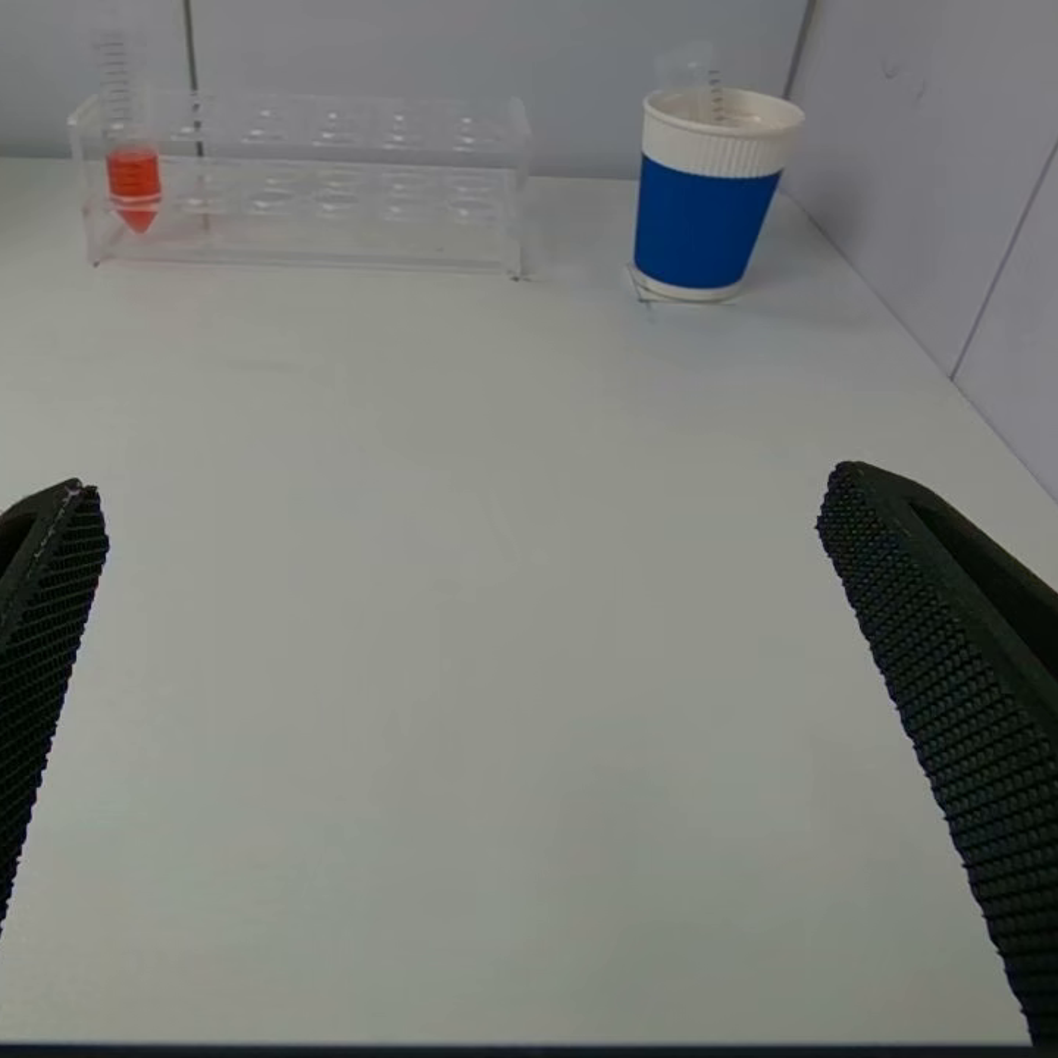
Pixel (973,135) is 94 mm above the work surface.
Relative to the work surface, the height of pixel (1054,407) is 26 mm.
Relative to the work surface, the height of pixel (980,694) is 147 mm.
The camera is 213 mm above the work surface.
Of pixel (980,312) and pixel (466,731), pixel (980,312) is higher.
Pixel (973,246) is 54 mm above the work surface.
